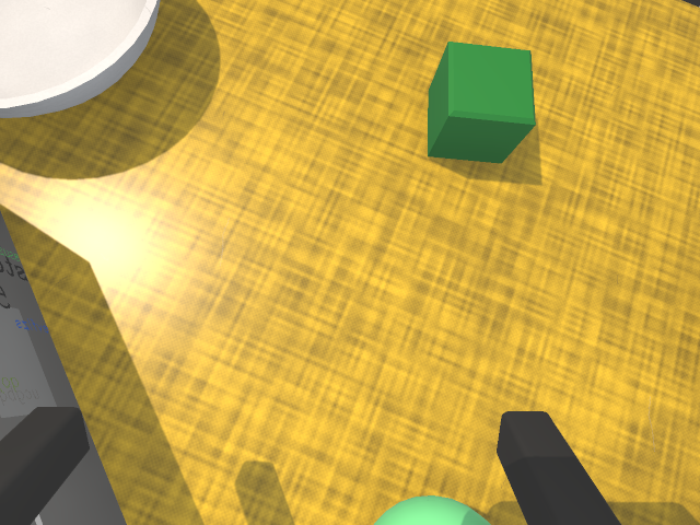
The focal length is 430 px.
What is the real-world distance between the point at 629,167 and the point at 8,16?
233mm

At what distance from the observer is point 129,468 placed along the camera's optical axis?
0.404 ft

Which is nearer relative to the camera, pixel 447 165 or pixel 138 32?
pixel 138 32

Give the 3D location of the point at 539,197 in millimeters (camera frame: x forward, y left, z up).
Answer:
(157, -69, 24)

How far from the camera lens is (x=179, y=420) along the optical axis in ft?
0.418

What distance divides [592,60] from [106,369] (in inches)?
8.31

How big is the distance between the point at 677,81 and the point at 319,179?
15.3cm

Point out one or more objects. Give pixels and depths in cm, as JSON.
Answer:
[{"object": "cube", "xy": [480, 103], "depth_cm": 13.2}, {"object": "bowl", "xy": [67, 50], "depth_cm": 15.1}]

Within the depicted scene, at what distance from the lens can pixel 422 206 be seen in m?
0.152

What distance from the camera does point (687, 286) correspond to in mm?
153

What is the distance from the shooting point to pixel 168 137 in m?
0.151

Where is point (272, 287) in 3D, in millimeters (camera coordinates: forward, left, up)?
(140, 25, -8)

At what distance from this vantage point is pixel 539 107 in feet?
0.548

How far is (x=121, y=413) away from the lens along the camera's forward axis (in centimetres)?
12.7

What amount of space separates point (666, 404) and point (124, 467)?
0.170 m

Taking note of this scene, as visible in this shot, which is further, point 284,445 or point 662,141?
point 662,141

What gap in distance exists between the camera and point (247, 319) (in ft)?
0.449
